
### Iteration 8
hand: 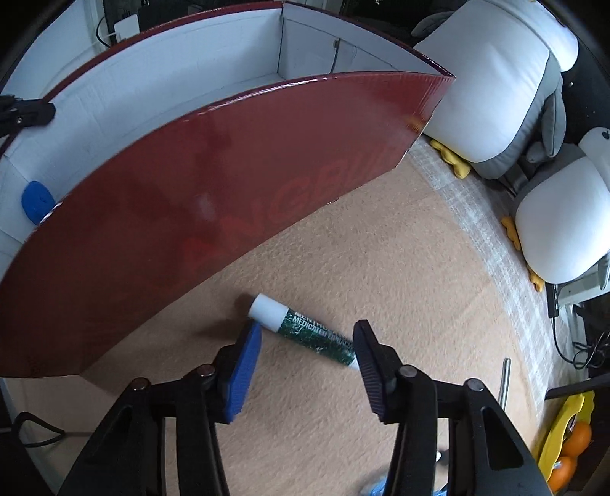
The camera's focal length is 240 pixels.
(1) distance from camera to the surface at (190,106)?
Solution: The surface at (190,106) sits about 175 mm away.
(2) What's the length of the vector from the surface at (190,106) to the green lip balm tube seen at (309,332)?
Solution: 233 mm or so.
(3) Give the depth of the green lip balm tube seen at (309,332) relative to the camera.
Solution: Depth: 120 mm.

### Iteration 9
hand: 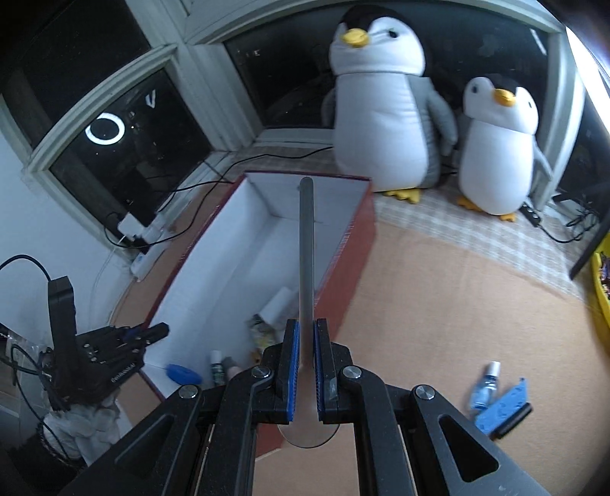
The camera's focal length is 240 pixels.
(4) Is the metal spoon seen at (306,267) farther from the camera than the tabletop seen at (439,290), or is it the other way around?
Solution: That's the tabletop.
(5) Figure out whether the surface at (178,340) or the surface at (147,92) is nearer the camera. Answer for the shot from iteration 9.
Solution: The surface at (178,340) is in front.
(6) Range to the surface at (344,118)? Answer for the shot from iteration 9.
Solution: I'd estimate 290 mm.

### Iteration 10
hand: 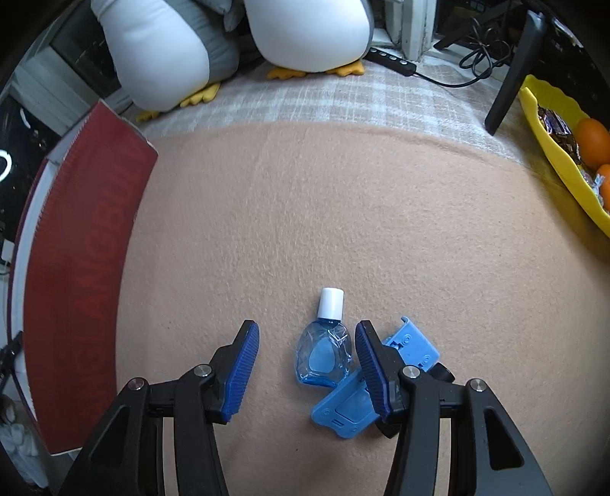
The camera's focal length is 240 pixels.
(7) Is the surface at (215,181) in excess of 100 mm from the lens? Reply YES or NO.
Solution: YES
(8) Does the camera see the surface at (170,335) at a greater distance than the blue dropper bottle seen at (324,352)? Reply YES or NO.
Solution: YES

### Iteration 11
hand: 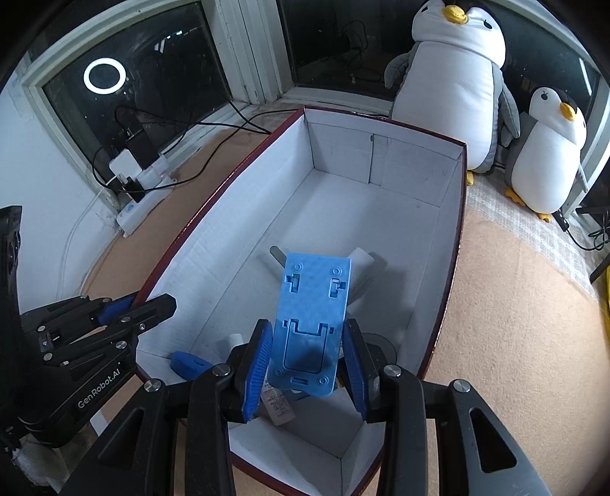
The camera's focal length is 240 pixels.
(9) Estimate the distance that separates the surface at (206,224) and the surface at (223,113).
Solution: My estimate is 429 mm.

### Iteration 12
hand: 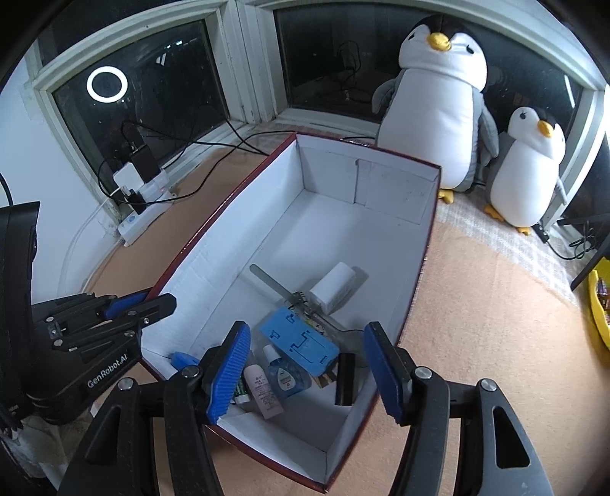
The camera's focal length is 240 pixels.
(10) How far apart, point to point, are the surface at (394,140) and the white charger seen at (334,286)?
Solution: I get 255 mm.
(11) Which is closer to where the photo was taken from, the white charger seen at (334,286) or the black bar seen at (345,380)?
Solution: I'd say the black bar.
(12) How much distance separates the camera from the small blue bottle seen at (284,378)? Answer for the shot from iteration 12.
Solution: Close to 200 mm.
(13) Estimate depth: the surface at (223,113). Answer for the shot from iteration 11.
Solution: Around 445 mm.
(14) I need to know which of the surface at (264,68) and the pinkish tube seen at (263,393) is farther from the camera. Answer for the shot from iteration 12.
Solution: The surface at (264,68) is more distant.
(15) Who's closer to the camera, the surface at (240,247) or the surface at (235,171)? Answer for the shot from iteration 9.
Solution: Should be the surface at (240,247).
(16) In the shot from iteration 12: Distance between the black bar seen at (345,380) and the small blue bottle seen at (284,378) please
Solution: Around 57 mm.
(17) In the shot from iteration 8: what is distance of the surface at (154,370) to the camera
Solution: The depth is 110 mm.
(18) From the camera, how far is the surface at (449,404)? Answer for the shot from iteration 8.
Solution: Close to 60 mm.
